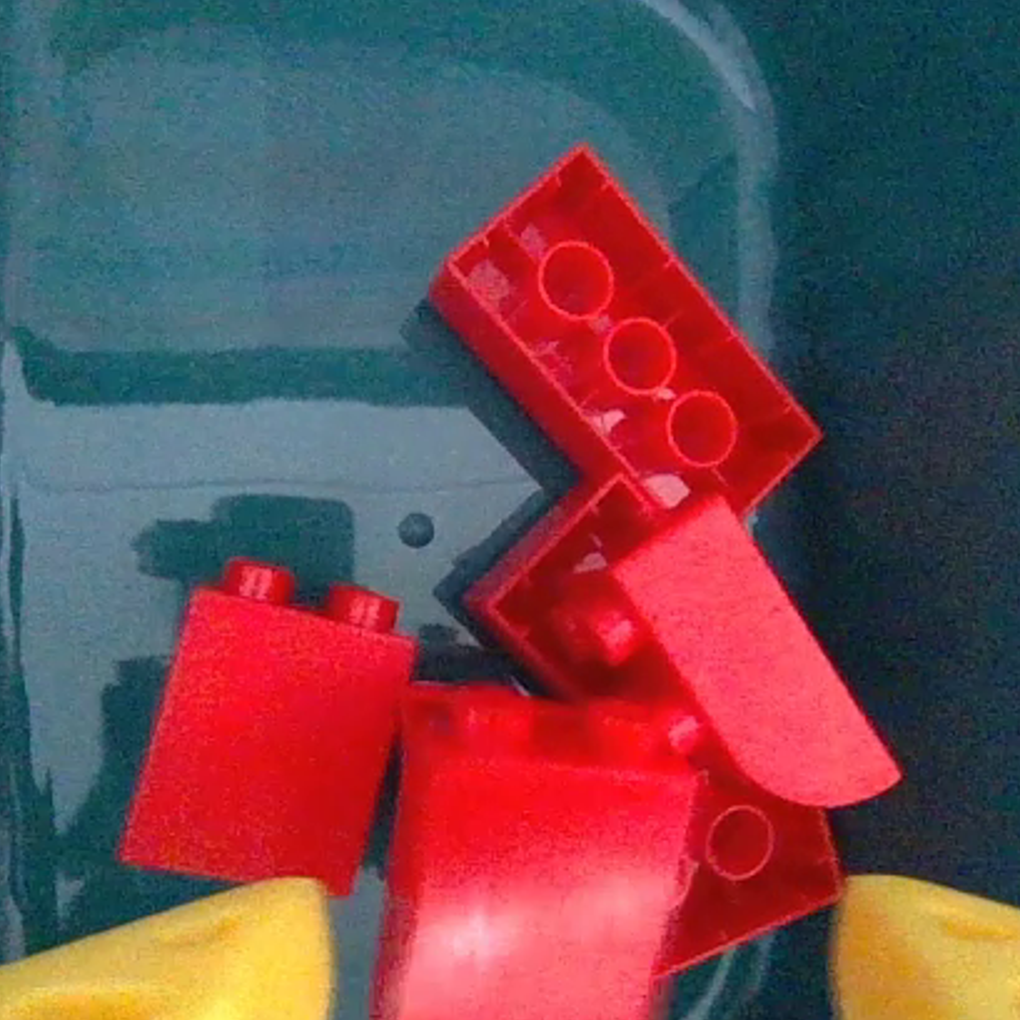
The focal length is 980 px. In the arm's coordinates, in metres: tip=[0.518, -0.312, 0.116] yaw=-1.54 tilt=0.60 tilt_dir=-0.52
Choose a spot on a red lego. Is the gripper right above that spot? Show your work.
Red lego: at (275, 719)
Going straight down, the gripper lands at: (571, 919)
Error right in the picture ~ -0.026 m
Error up in the picture ~ 0.016 m
Picture right, in the arm's axes = (cos(yaw), sin(yaw)) = (cos(-1.54), sin(-1.54)) = (0.031, -1.000)
Picture up, in the arm's axes = (-sin(yaw), cos(yaw)) = (1.000, 0.031)
Move = error right * picture right + error up * picture up = -0.026 * (0.031, -1.000) + 0.016 * (1.000, 0.031) = (0.015, 0.026) m
New position = tip + move = (0.518, -0.312) + (0.015, 0.026) = (0.533, -0.286) m
Length of the move = sqrt(0.015**2 + 0.026**2) = 0.030 m
Lined up (within 0.02 m)? 0.030 >= 0.02, so no
